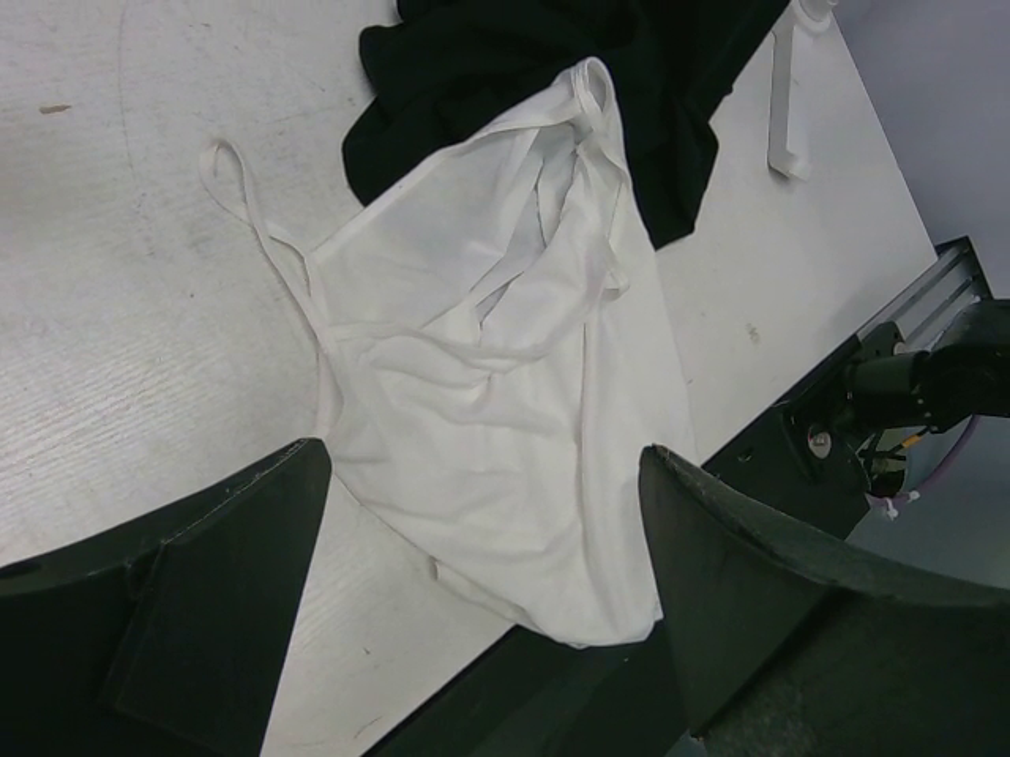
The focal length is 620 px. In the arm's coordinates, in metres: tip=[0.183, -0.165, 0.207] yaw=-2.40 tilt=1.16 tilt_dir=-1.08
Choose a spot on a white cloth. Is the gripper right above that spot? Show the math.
White cloth: at (485, 311)
Where the gripper would land: (308, 485)
Gap right in the image ≈ 0.096 m
Gap up in the image ≈ 0.108 m
Image right, in the arm's axes = (cos(yaw), sin(yaw)) = (cos(-2.40), sin(-2.40)) = (-0.737, -0.675)
Image up, in the arm's axes = (-sin(yaw), cos(yaw)) = (0.675, -0.737)
Move = gap right × image right + gap up × image up = 0.096 × (-0.737, -0.675) + 0.108 × (0.675, -0.737) = (0.002, -0.144) m
New position = tip + move = (0.183, -0.165) + (0.002, -0.144) = (0.185, -0.309) m
Distance to move = √(0.002² + (-0.144)²) = 0.144 m
Lined up (within 0.02 m)? 0.144 ≥ 0.02, so no
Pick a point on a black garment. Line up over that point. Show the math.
Black garment: at (461, 62)
Where the gripper would land: (308, 485)
Gap right in the image ≈ 0.059 m
Gap up in the image ≈ 0.239 m
Image right, in the arm's axes = (cos(yaw), sin(yaw)) = (cos(-2.40), sin(-2.40)) = (-0.737, -0.675)
Image up, in the arm's axes = (-sin(yaw), cos(yaw)) = (0.675, -0.737)
Move = gap right × image right + gap up × image up = 0.059 × (-0.737, -0.675) + 0.239 × (0.675, -0.737) = (0.118, -0.216) m
New position = tip + move = (0.183, -0.165) + (0.118, -0.216) = (0.301, -0.381) m
Distance to move = √(0.118² + (-0.216)²) = 0.246 m
Lined up to begin with (within 0.02 m)? 0.246 ≥ 0.02, so no
